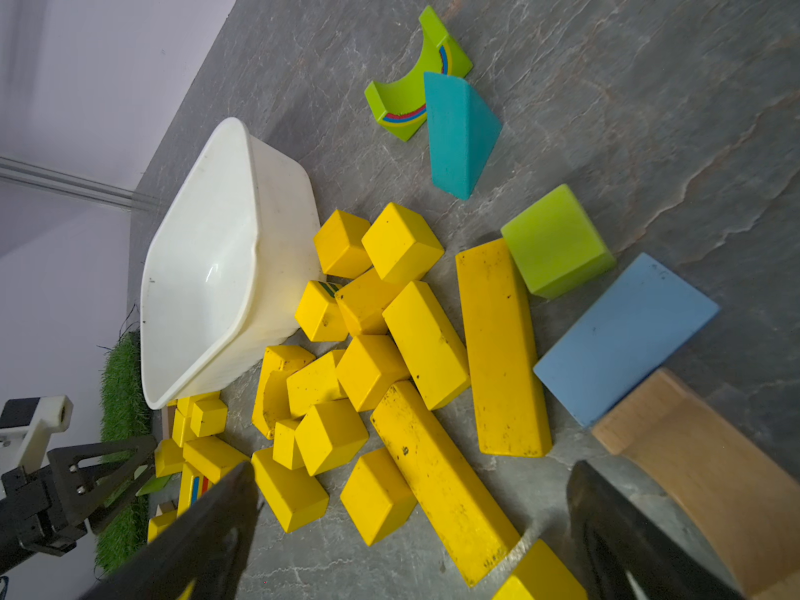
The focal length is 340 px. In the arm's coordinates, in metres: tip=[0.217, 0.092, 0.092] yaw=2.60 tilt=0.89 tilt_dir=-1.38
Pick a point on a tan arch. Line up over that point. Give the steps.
Tan arch: pixel (727, 483)
Where the gripper would land: (510, 435)
Offset right in the image ≈ 0.069 m
Offset up in the image ≈ -0.004 m
Image right, in the arm's axes = (cos(yaw), sin(yaw)) = (cos(2.60), sin(2.60)) = (-0.857, 0.516)
Image up, in the arm's axes = (-sin(yaw), cos(yaw)) = (-0.516, -0.857)
Move = offset right × image right + offset up × image up = 0.069 × (-0.857, 0.516) + (-0.004) × (-0.516, -0.857) = (-0.057, 0.039) m
Target = tip + move = (0.217, 0.092) + (-0.057, 0.039) = (0.160, 0.131) m
Distance to move = √((-0.057)² + 0.039²) = 0.069 m
Lined up already (within 0.02 m)? 0.069 ≥ 0.02, so no
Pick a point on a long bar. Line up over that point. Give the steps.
Long bar: pixel (440, 483)
Where the gripper would land: (510, 435)
Offset right in the image ≈ -0.037 m
Offset up in the image ≈ -0.027 m
Image right, in the arm's axes = (cos(yaw), sin(yaw)) = (cos(2.60), sin(2.60)) = (-0.857, 0.516)
Image up, in the arm's axes = (-sin(yaw), cos(yaw)) = (-0.516, -0.857)
Move = offset right × image right + offset up × image up = -0.037 × (-0.857, 0.516) + (-0.027) × (-0.516, -0.857) = (0.046, 0.004) m
Target = tip + move = (0.217, 0.092) + (0.046, 0.004) = (0.263, 0.096) m
Distance to move = √(0.046² + 0.004²) = 0.046 m
Lined up already (within 0.02 m)? 0.046 ≥ 0.02, so no
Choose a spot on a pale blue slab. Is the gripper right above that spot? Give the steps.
Pale blue slab: pixel (622, 337)
Where the gripper would land: (510, 435)
Offset right in the image ≈ 0.044 m
Offset up in the image ≈ 0.039 m
Image right, in the arm's axes = (cos(yaw), sin(yaw)) = (cos(2.60), sin(2.60)) = (-0.857, 0.516)
Image up, in the arm's axes = (-sin(yaw), cos(yaw)) = (-0.516, -0.857)
Move = offset right × image right + offset up × image up = 0.044 × (-0.857, 0.516) + 0.039 × (-0.516, -0.857) = (-0.058, -0.011) m
Target = tip + move = (0.217, 0.092) + (-0.058, -0.011) = (0.159, 0.081) m
Distance to move = √((-0.058)² + (-0.011)²) = 0.059 m
Lined up (within 0.02 m)? 0.059 ≥ 0.02, so no
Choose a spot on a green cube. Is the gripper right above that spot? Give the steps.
Green cube: pixel (554, 242)
Where the gripper would land: (510, 435)
Offset right in the image ≈ 0.026 m
Offset up in the image ≈ 0.073 m
Image right, in the arm's axes = (cos(yaw), sin(yaw)) = (cos(2.60), sin(2.60)) = (-0.857, 0.516)
Image up, in the arm's axes = (-sin(yaw), cos(yaw)) = (-0.516, -0.857)
Move = offset right × image right + offset up × image up = 0.026 × (-0.857, 0.516) + 0.073 × (-0.516, -0.857) = (-0.060, -0.049) m
Target = tip + move = (0.217, 0.092) + (-0.060, -0.049) = (0.157, 0.043) m
Distance to move = √((-0.060)² + (-0.049)²) = 0.077 m
Lined up (within 0.02 m)? 0.077 ≥ 0.02, so no
